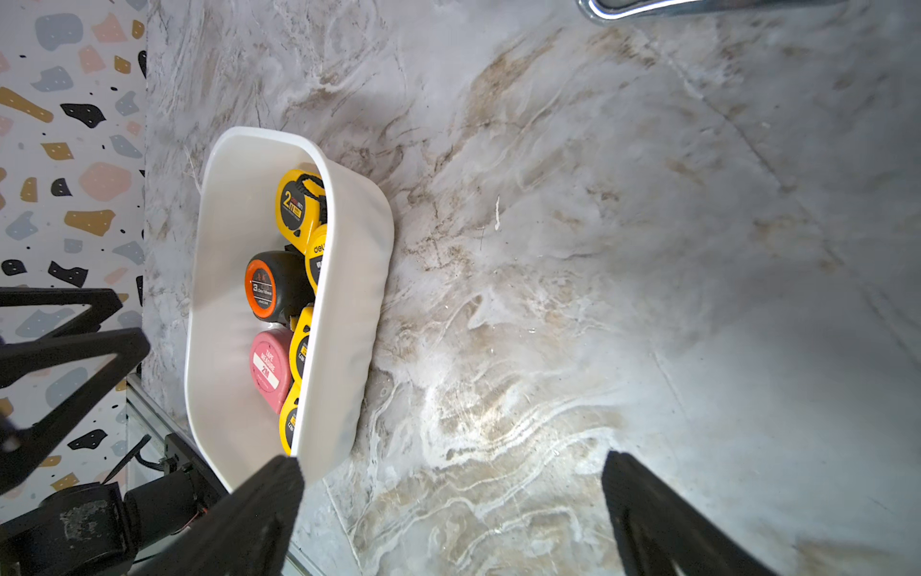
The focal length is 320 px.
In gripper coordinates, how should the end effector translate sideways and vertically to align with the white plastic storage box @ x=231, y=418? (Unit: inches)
Left by 7.7 inches, then down by 5.4 inches

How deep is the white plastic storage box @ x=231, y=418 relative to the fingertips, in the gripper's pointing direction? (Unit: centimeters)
14.2 centimeters

